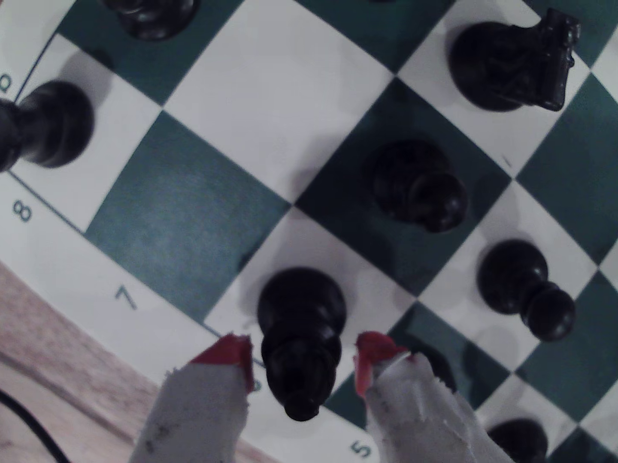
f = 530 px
Quick one: depth of the spot at [235, 96], in mm? Roughly is fine.
Answer: 111 mm
Tell me which of the spot at [109, 368] and the spot at [53, 137] sits nearer to the lens.
Answer: the spot at [53, 137]
In this picture, how far from the camera is the spot at [112, 278], in mm? Roughly is fine.
Answer: 121 mm
Find the distance between the spot at [22, 314] and the camera. Measure in mm. Roughly is fine.
Answer: 125 mm
